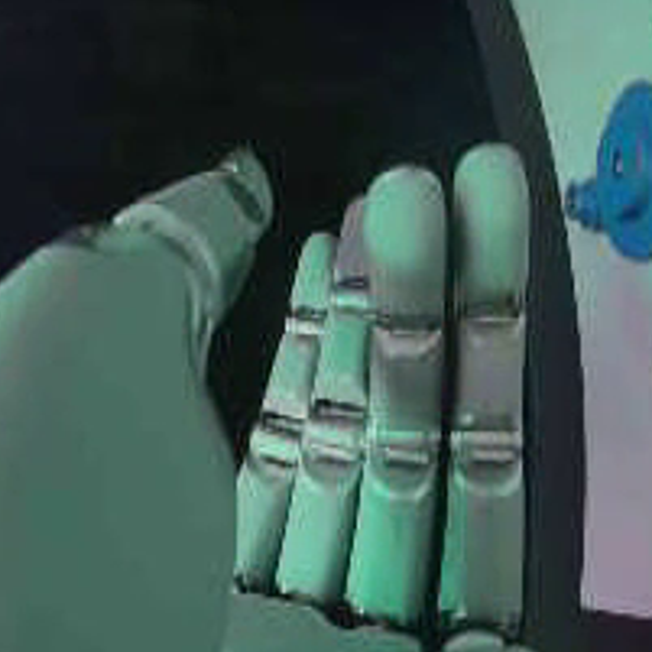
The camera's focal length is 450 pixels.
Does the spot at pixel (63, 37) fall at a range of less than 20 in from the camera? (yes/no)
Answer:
no
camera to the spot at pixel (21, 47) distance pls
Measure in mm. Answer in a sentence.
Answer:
The range from the camera to the spot at pixel (21, 47) is 985 mm.
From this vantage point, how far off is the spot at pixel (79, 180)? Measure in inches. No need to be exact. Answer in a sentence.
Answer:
The estimated depth of the spot at pixel (79, 180) from the camera is 33 in.
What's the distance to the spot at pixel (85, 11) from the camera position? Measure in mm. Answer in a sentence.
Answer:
Seen from the camera, the spot at pixel (85, 11) lies at a depth of 1022 mm.
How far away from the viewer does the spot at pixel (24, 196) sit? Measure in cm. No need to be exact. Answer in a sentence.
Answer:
The spot at pixel (24, 196) sits 82 cm from the camera.
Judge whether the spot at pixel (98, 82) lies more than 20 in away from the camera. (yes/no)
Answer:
yes
